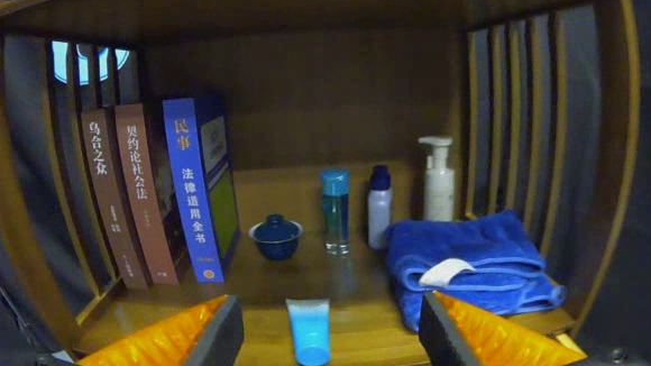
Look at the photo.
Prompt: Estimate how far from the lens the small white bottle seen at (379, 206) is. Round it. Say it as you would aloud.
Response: fifty-one centimetres

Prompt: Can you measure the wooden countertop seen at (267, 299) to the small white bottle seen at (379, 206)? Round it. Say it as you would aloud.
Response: twenty-one centimetres

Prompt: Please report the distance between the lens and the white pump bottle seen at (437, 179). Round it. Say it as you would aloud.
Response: fifty centimetres

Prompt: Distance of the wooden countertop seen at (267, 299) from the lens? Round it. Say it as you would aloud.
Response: forty-two centimetres

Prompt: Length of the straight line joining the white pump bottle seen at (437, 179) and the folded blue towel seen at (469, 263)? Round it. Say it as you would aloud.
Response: eighteen centimetres

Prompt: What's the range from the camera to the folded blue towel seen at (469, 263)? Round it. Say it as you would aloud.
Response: thirty-five centimetres

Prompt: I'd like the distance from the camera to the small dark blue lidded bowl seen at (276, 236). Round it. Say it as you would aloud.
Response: forty-nine centimetres

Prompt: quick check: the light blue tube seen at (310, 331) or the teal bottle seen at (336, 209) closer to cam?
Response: the light blue tube

